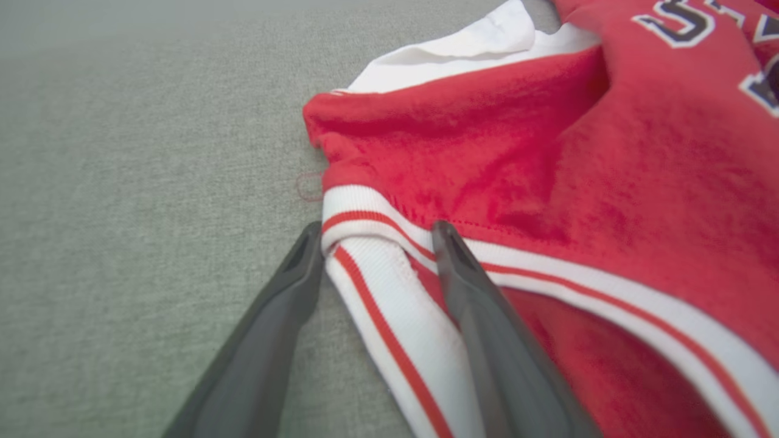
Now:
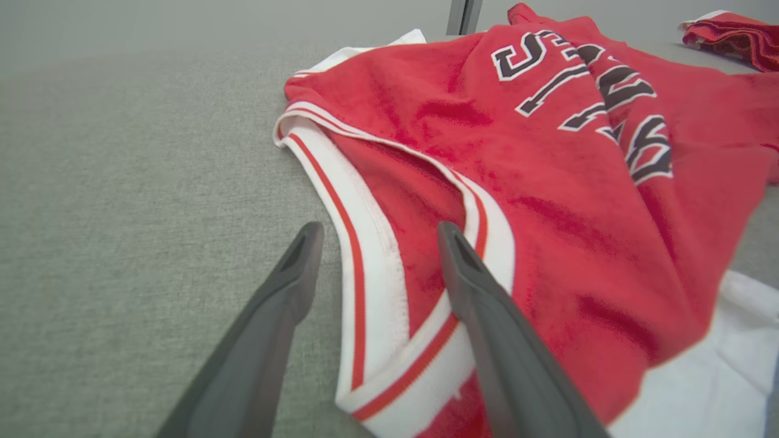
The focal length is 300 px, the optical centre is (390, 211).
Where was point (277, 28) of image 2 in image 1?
out of view
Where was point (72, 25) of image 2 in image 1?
out of view
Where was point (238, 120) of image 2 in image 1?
[112, 201]
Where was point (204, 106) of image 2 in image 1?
[66, 171]
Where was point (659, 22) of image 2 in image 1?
out of view
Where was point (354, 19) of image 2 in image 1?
out of view
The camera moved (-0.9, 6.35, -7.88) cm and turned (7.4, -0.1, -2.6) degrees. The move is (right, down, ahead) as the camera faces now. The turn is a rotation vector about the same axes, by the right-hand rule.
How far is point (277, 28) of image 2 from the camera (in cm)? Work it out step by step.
Same point in image 1: out of view, so can't triangulate
Estimated depth ≈ 56.4 cm
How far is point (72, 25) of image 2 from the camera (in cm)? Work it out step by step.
Same point in image 1: out of view, so can't triangulate
Estimated depth ≈ 50.0 cm
